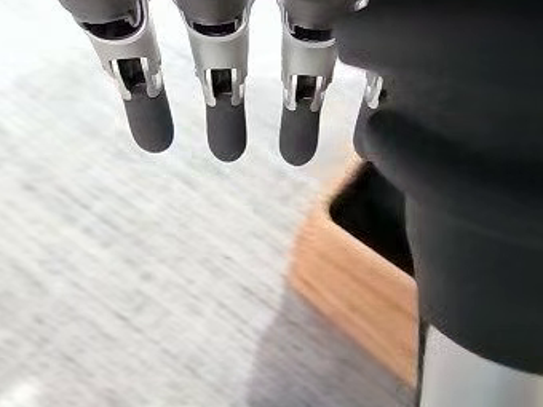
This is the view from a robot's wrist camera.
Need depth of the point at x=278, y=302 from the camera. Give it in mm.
666 millimetres

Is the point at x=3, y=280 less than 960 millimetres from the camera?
yes

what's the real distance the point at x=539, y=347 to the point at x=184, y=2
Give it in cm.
8.5 centimetres

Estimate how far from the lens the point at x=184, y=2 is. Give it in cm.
10.0 centimetres

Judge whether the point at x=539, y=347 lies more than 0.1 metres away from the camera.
no

